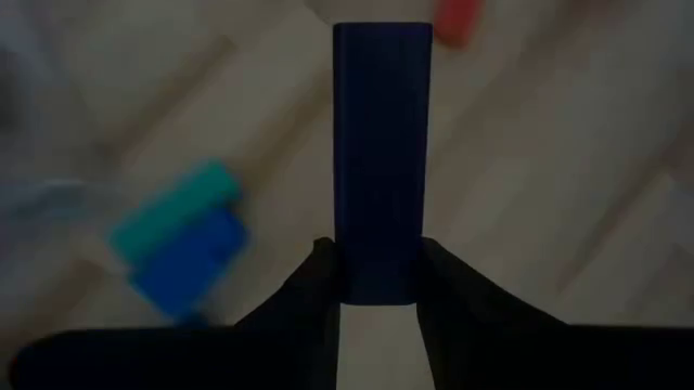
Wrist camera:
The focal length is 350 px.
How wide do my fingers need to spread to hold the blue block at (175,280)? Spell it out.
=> three centimetres
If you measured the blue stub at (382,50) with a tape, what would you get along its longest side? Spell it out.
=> seven centimetres
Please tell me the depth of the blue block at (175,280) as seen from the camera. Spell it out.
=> nineteen centimetres
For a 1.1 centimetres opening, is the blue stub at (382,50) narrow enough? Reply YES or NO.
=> NO
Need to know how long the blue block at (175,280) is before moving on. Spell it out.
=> six centimetres
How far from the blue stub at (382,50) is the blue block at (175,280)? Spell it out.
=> seventeen centimetres
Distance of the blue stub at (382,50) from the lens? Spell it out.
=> eight centimetres
